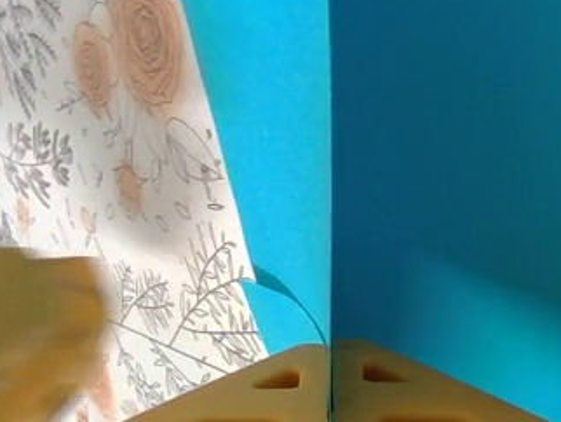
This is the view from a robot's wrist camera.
Depth of the paper seen at (448, 25) from the viewer? 91mm
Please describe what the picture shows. The picture shows a close-up of yellowish gripper fingers at the edge of a blue sheet-like material, with a white surface printed with flowers and leafy sprigs on the left.
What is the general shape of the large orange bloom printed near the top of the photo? Roughly round
From the camera's point of view, is the surface at (154, 7) more than 80mm away? Yes
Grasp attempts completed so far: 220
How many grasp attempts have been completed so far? 220 grasp attempts
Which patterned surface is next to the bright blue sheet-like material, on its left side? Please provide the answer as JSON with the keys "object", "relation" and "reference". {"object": "white surface with a floral pattern", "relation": "next to, on the left of", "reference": "bright blue sheet-like material"}
